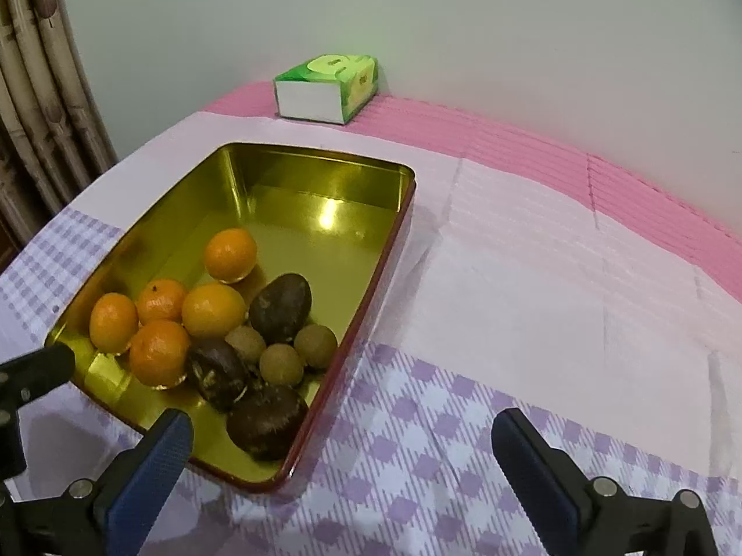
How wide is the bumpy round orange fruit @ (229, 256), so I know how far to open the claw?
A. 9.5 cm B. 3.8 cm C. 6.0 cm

B

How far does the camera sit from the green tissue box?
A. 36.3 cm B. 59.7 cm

A

